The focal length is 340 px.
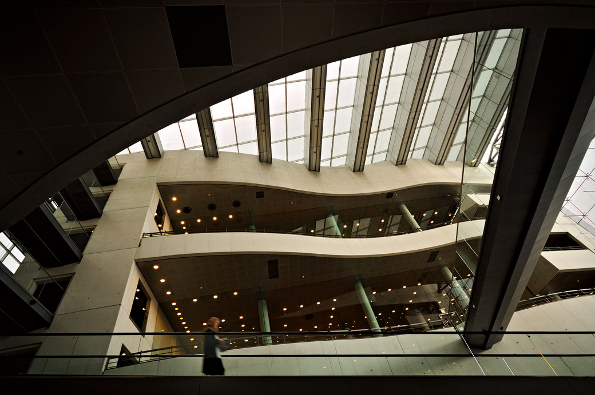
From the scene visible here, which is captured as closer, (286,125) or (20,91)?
(20,91)

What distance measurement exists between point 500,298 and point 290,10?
10698 millimetres

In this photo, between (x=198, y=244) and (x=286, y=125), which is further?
(x=286, y=125)

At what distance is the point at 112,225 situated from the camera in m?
16.5

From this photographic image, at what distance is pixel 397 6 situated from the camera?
4.59 m

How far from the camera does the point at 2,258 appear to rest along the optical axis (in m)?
10.5

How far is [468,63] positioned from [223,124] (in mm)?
14908

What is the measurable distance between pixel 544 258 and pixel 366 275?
450 inches

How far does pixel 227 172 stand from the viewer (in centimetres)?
2011

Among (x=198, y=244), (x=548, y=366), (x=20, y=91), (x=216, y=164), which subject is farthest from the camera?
(x=216, y=164)

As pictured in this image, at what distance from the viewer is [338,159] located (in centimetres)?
2477

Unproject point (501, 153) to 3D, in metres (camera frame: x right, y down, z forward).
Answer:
(4.94, -1.07, 8.13)

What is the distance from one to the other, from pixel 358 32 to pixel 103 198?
17008 millimetres

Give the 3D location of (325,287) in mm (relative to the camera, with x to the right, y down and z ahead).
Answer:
(1672, 5411, 20219)

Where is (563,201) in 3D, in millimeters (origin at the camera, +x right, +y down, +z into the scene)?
(6730, 101, 8500)

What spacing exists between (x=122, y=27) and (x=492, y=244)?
9.88 metres

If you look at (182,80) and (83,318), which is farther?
(83,318)

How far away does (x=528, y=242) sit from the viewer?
9352mm

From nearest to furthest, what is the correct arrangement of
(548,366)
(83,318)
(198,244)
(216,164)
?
(548,366)
(83,318)
(198,244)
(216,164)

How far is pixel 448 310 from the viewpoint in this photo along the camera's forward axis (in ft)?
50.4

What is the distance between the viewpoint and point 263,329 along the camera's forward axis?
59.9ft

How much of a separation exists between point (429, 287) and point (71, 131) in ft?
66.5

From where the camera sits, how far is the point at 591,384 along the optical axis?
26.0 ft
